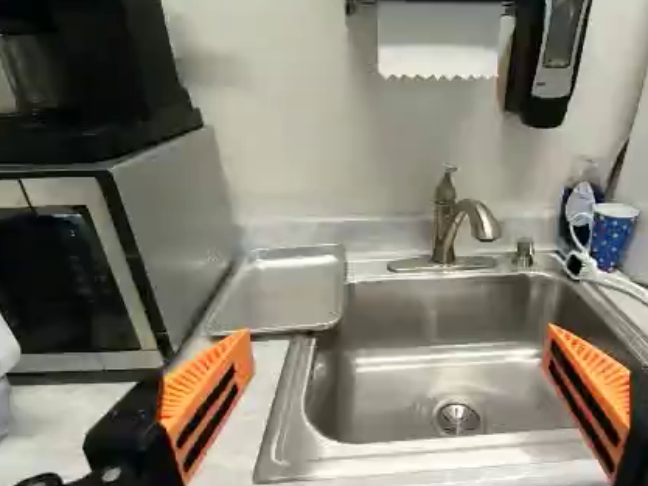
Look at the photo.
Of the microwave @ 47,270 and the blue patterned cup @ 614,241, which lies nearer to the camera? the microwave
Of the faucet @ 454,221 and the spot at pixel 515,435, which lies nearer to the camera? the spot at pixel 515,435
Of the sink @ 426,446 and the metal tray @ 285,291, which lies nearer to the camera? the sink
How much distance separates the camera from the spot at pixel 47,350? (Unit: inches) approximately 23.8in
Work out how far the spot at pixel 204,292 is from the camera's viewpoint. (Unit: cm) approximately 74.2cm
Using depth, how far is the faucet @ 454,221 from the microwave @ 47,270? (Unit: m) approximately 0.644m
